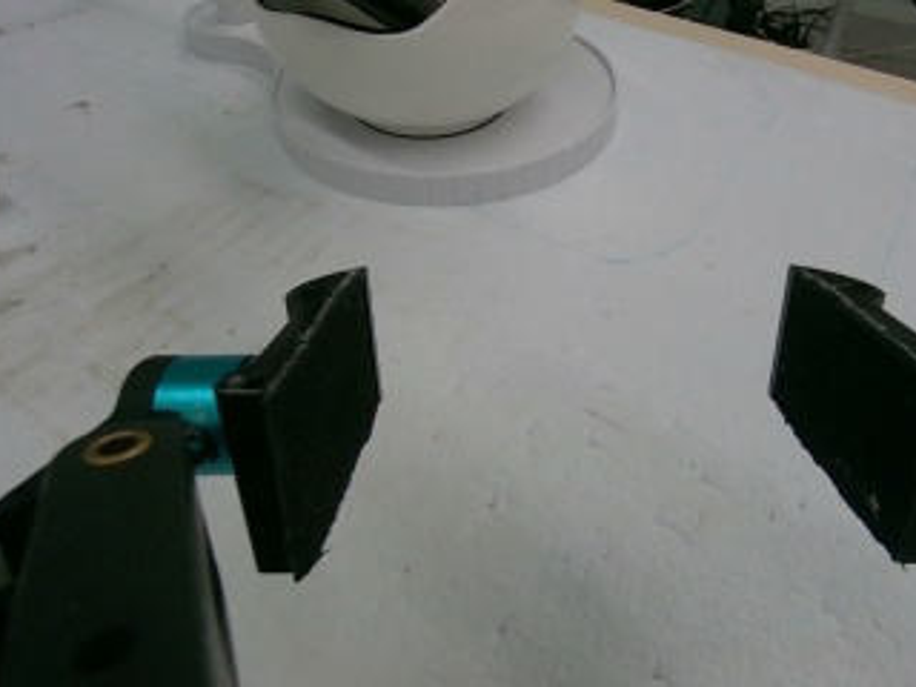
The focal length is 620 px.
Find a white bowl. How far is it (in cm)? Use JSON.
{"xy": [427, 78], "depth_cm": 22.5}
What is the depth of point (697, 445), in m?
0.185
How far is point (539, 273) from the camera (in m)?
0.233
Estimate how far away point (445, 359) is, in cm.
20.6
